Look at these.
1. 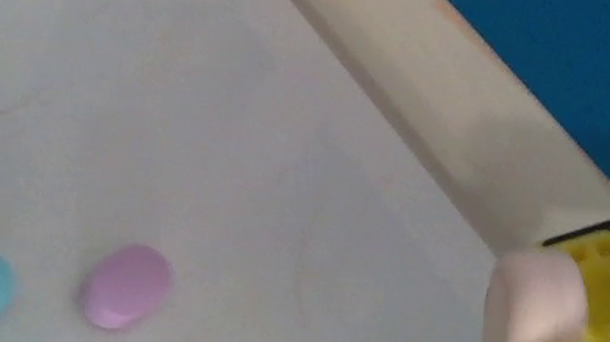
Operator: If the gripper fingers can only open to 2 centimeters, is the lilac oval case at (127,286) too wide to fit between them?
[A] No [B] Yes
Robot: [B]
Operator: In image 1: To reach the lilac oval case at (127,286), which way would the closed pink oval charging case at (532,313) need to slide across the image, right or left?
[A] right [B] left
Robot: [B]
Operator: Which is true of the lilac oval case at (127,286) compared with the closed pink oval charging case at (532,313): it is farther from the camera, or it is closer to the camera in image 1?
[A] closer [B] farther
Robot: [B]
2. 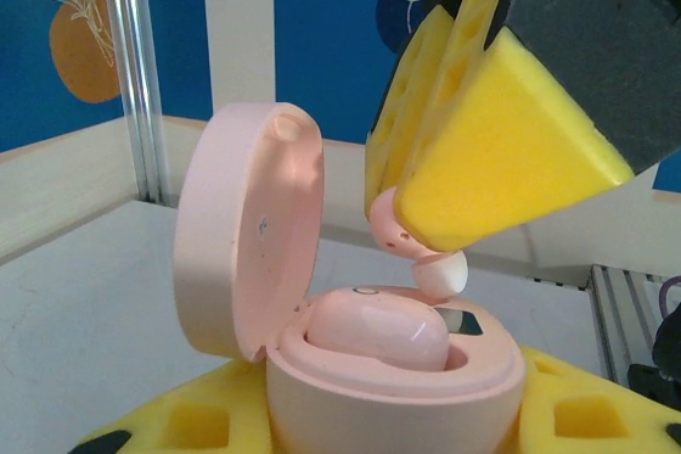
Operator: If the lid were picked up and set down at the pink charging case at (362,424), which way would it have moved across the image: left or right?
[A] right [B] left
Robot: [A]
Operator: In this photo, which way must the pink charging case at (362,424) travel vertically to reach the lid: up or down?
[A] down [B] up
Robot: [B]
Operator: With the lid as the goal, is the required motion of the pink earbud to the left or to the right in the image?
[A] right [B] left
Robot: [B]
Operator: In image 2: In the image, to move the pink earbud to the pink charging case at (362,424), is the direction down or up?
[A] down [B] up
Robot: [A]
